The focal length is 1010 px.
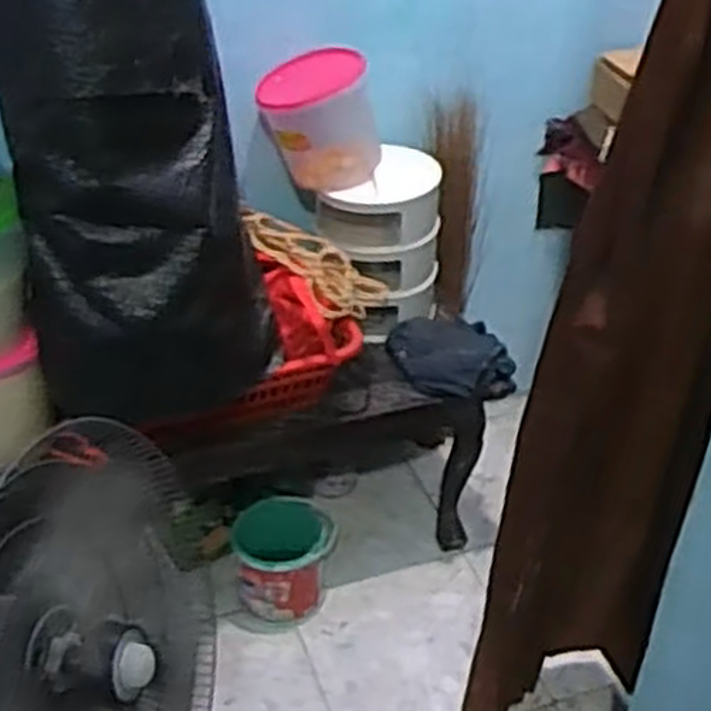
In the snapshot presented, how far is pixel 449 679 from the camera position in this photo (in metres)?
1.85

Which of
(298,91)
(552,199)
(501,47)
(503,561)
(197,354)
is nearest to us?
(503,561)

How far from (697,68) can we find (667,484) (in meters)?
0.85

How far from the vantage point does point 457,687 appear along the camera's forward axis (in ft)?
6.00

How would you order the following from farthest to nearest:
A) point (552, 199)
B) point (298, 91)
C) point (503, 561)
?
point (552, 199) > point (298, 91) > point (503, 561)

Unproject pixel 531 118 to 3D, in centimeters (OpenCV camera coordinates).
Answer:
(36.6, -49.4, 217.4)

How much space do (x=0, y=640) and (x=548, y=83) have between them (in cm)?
167.9

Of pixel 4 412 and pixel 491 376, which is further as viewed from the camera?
pixel 491 376

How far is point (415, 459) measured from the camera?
7.457 feet

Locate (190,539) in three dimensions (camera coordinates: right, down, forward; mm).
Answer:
(-315, 353, 1907)

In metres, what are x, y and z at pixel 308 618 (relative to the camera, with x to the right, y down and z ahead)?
(-0.091, 0.511, 1.945)

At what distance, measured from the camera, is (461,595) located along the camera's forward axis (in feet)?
6.75

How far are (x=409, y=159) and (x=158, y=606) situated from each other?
45.33 inches

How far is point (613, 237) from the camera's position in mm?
1115

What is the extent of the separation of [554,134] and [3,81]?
1.20 m

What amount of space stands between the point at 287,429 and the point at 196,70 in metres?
0.64

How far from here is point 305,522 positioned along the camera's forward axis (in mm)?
2016

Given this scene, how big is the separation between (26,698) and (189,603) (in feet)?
0.81

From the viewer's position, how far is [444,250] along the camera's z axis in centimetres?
222.1

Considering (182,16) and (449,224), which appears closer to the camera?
(182,16)

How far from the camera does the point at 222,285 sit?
156.5 cm

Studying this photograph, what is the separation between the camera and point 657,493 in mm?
1703

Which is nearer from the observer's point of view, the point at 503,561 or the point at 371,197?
the point at 503,561
